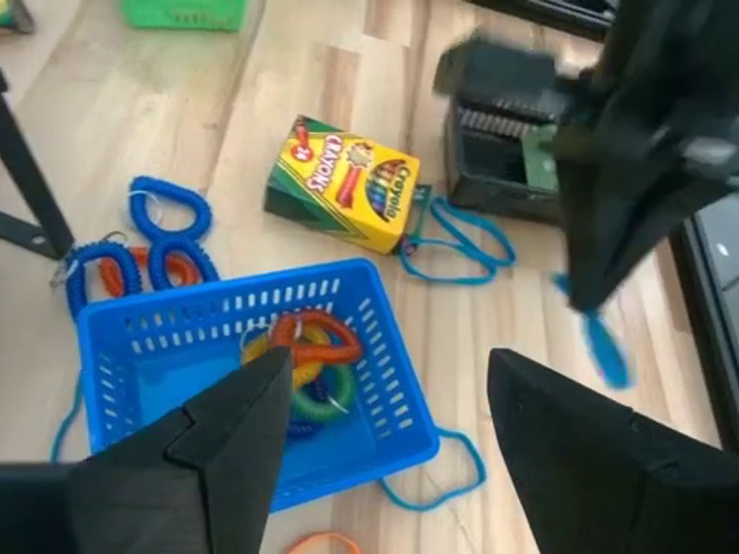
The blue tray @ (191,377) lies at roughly 11.1 inches from the camera.
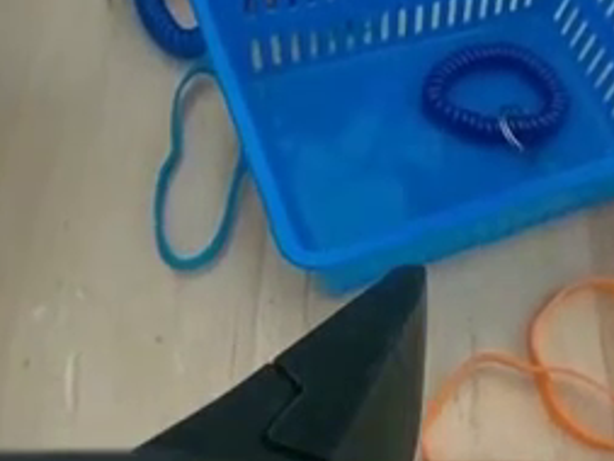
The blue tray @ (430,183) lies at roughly 10.8 inches from the camera.
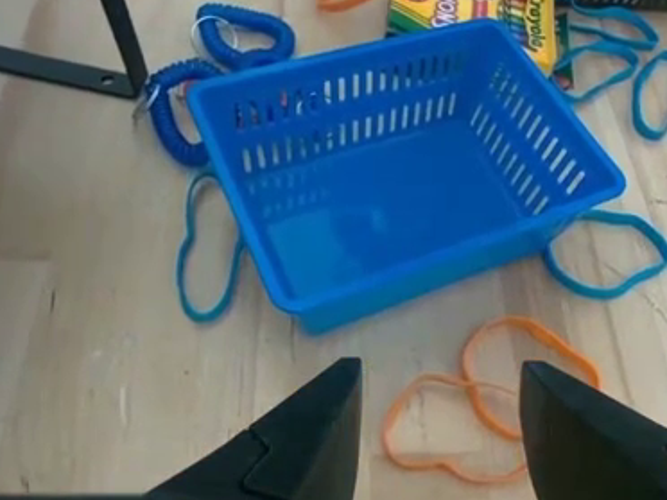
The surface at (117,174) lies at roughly 11.6 inches from the camera.
